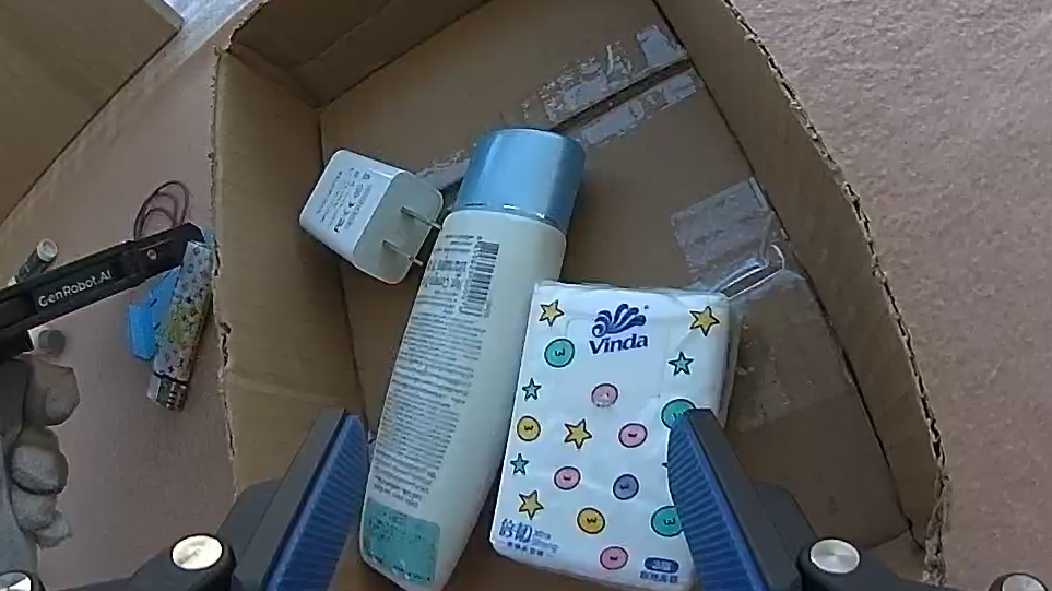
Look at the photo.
Is the light blue cap at [519, 168] too wide to fit between gripper fingers opened all the way to 20 millimetres? Format: JSON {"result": true}
Hey, how would you shift the white adapter at [374, 213] so it ends up where the light blue cap at [519, 168] is? Use the camera's left/right, up/down and forward/back. I need it in mm. A rough figure will do. Positive means right and down and forward. Format: JSON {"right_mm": 46, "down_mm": -13, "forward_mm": -13}
